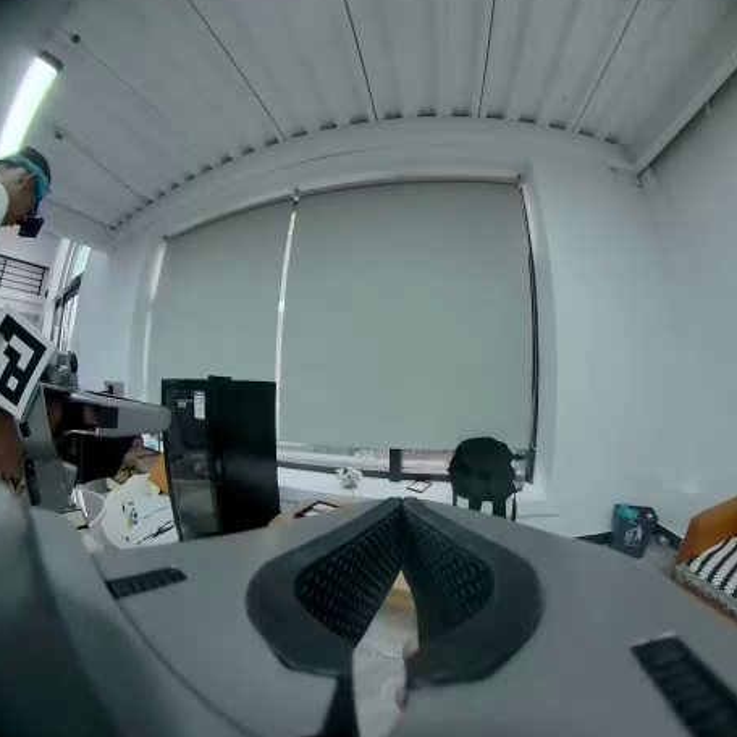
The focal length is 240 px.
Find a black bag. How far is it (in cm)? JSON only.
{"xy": [480, 471], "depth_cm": 129.3}
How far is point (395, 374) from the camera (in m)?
1.517
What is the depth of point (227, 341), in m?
1.641
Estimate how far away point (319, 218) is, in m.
1.570
